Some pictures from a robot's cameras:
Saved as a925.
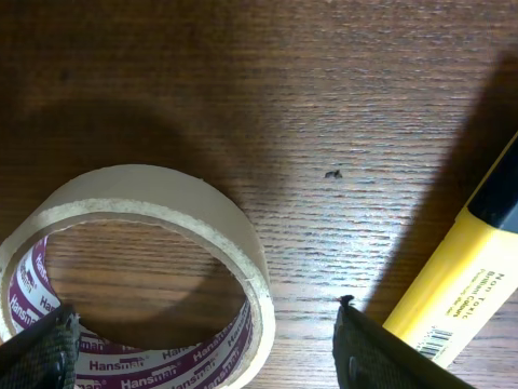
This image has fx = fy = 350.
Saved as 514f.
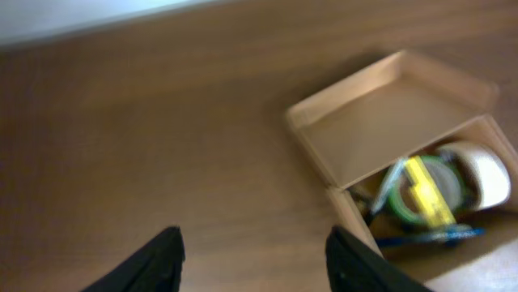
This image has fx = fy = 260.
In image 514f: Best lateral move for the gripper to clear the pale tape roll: left.
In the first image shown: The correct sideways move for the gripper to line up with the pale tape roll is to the left.
